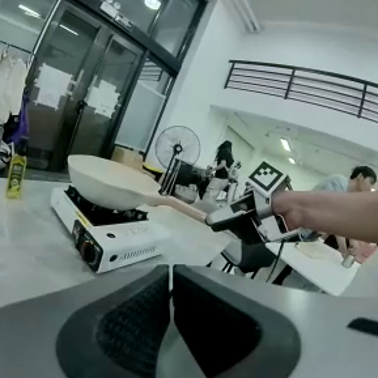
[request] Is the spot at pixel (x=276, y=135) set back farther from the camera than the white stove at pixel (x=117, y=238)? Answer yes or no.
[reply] yes
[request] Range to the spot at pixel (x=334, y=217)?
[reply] The depth is 0.34 m.
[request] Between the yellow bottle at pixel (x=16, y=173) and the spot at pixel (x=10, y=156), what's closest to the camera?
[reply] The yellow bottle at pixel (x=16, y=173) sits closer.
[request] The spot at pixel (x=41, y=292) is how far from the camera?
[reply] Its depth is about 0.30 m.
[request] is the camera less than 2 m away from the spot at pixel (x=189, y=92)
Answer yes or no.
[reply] no
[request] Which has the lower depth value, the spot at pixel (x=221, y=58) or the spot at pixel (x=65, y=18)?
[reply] The spot at pixel (x=65, y=18) is nearer.
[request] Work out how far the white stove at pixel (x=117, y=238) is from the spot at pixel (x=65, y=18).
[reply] Somewhere around 3.16 m.
